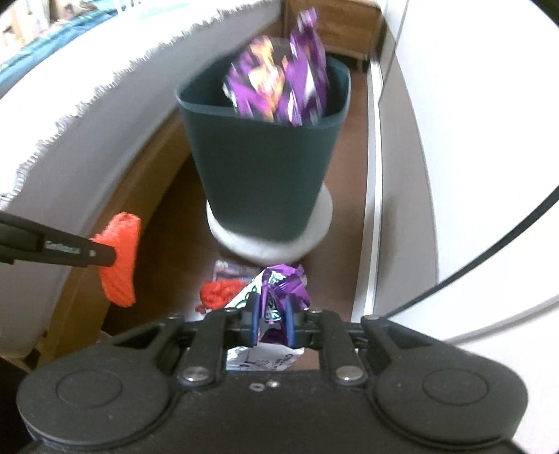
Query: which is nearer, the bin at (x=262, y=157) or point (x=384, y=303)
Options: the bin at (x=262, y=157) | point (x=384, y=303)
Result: the bin at (x=262, y=157)
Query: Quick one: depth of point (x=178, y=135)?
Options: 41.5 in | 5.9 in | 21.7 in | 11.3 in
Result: 21.7 in
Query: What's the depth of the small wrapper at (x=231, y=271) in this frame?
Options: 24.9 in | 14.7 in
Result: 24.9 in
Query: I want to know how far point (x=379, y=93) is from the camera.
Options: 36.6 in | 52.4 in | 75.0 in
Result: 36.6 in
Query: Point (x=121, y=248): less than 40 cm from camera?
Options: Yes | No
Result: Yes
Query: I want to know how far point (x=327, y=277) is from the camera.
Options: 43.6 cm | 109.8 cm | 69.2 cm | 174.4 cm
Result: 69.2 cm
